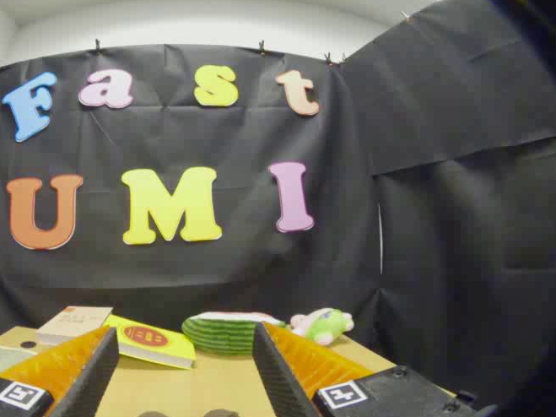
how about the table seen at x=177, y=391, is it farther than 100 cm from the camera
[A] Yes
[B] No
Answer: B
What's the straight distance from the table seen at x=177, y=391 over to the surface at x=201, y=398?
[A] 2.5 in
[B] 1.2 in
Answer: A
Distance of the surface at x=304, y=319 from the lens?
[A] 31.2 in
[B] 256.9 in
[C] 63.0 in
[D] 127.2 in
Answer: A
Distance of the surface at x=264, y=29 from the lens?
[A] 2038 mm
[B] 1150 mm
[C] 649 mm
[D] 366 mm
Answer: B
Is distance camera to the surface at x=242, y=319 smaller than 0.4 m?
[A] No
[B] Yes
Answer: A
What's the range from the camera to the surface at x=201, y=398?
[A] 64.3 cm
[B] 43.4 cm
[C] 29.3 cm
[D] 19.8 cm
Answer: B
